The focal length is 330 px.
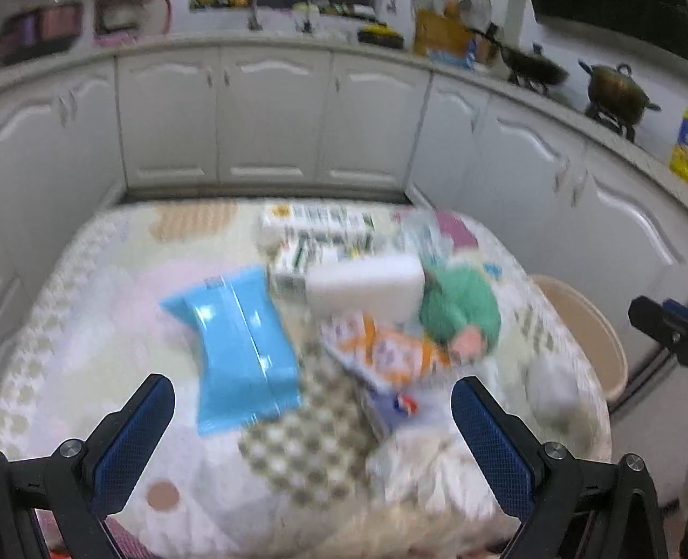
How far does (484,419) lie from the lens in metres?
0.086

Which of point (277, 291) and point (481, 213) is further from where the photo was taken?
point (481, 213)

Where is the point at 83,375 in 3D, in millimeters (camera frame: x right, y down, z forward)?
(-198, 74, 189)

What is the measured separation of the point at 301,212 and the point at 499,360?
249 millimetres

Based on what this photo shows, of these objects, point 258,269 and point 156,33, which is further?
point 156,33

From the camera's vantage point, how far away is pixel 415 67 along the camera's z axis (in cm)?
124.8

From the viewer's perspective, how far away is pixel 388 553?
0.145 m

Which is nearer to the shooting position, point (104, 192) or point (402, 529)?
point (402, 529)

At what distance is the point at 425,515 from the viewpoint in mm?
163

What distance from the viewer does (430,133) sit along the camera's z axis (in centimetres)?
137.0

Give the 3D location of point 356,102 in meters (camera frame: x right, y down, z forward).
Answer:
(0.067, -0.777, 1.313)

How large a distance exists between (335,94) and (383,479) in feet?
4.693

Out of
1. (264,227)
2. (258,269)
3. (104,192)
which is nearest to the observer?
(258,269)

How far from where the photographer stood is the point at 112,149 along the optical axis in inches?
41.75

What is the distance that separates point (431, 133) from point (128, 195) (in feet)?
4.669

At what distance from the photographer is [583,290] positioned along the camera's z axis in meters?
0.686

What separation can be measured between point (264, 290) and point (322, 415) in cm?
10.2

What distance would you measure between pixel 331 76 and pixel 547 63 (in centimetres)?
90.2

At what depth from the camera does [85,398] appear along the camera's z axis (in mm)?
177

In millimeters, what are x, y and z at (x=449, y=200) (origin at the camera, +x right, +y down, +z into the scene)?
(432, -320, 1283)

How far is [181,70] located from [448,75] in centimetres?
109.6

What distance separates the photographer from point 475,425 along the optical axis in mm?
92

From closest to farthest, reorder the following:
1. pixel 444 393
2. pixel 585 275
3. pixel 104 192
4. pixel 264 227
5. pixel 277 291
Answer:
pixel 444 393 → pixel 277 291 → pixel 264 227 → pixel 585 275 → pixel 104 192
